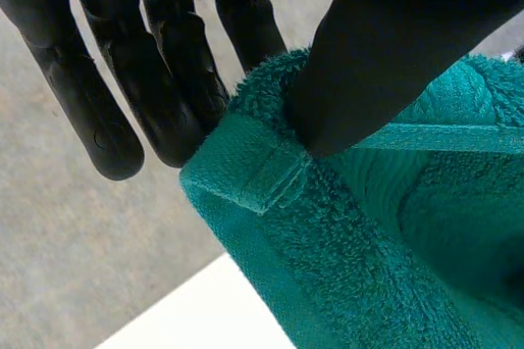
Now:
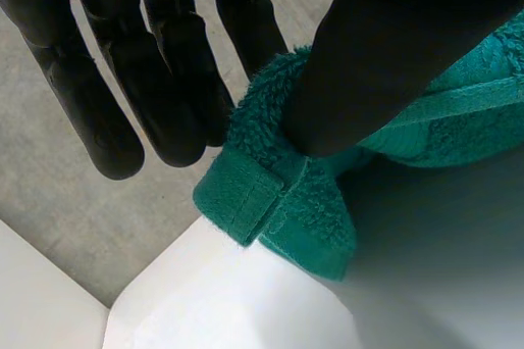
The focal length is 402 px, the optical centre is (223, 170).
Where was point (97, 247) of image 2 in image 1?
[21, 343]
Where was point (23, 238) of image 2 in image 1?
out of view
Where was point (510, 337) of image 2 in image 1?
out of view
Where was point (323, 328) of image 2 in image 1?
out of view
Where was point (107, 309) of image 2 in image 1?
out of view
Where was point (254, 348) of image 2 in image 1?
out of view
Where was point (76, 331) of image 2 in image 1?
out of view
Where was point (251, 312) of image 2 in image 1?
out of view
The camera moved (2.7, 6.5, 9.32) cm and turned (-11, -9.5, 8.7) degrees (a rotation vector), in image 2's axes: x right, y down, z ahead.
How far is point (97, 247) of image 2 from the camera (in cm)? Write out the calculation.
Same point in image 1: (21, 343)
Lens distortion: small
Without the rotation = (21, 343) rotated by (11, 9.5, -8.7) degrees = (127, 270)
Parallax in x = 127 - 97 = 30 px
Pixels from centre = 127 - 223 = -96 px
Depth = (focal length · move right - pixels from centre · move ahead) / parallax = (402 · 2.7 - (-96) · 9.32) / 30 = (1085.4 - (-894.72)) / 30 = 1980.12 / 30 = 66.0 cm
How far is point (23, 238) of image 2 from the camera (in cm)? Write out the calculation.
Same point in image 1: out of view, so can't triangulate
Depth ≈ 64.4 cm
